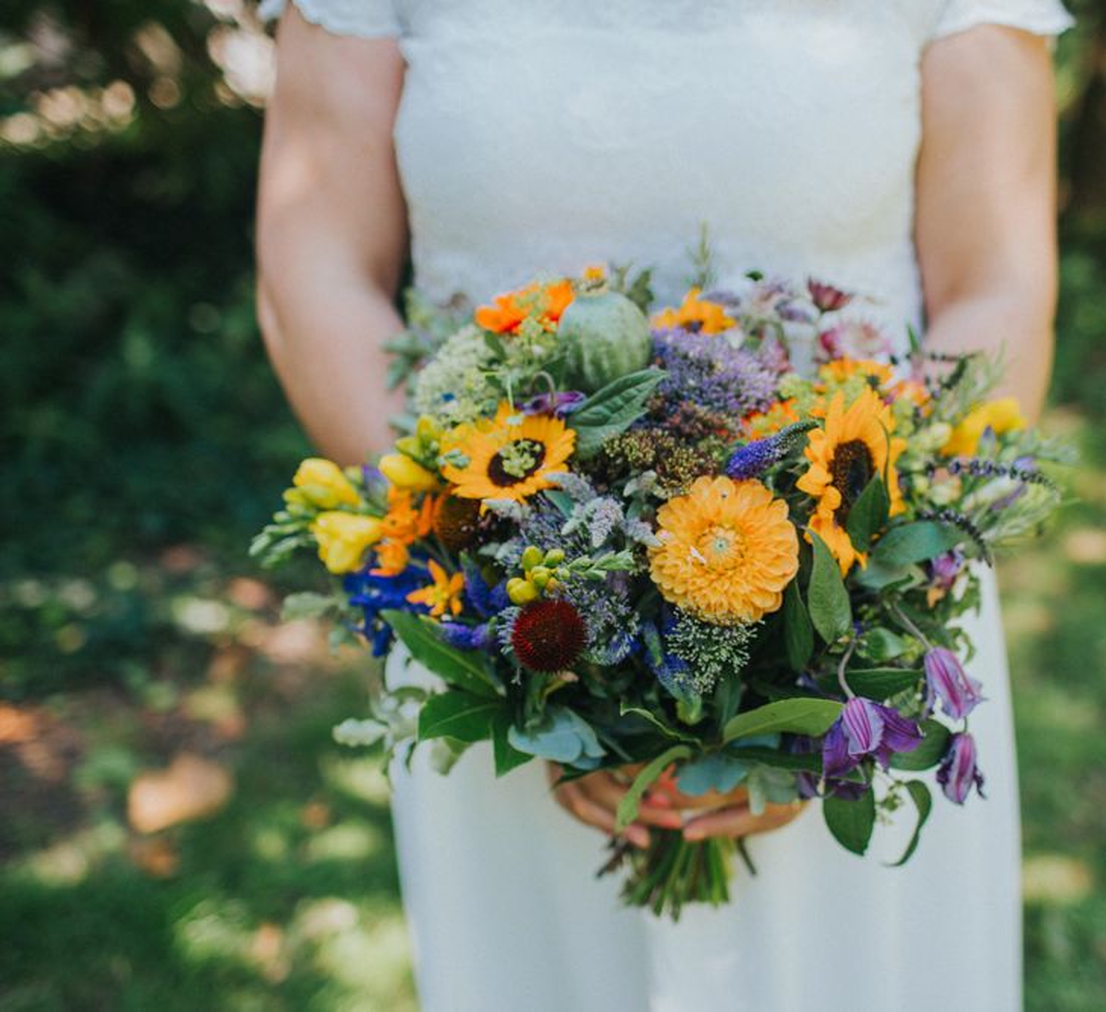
* **line length the green seed pod at 604,339 to the spot at 857,807 (cm):** 26
* **spatial distance the orange zinnia at 724,551 to the sunflower at 850,468 (cm):** 8
* **the bridal bouquet z-depth (cm):** 75
* **the spot at 768,785 observed depth (cm):** 84
* **true distance the bridal bouquet at 678,554 to the spot at 768,785 (cm):** 16
